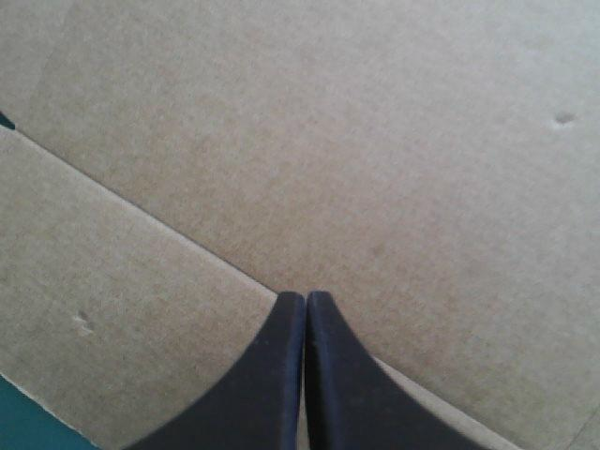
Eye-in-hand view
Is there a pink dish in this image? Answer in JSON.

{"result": false}

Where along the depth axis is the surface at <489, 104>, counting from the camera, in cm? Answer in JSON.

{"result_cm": 19.2}

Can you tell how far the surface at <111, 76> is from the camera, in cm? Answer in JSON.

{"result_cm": 22.5}

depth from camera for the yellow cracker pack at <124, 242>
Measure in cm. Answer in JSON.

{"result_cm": null}

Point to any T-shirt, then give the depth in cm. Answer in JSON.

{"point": null, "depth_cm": null}

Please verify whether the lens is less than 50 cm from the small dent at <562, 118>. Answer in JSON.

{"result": true}

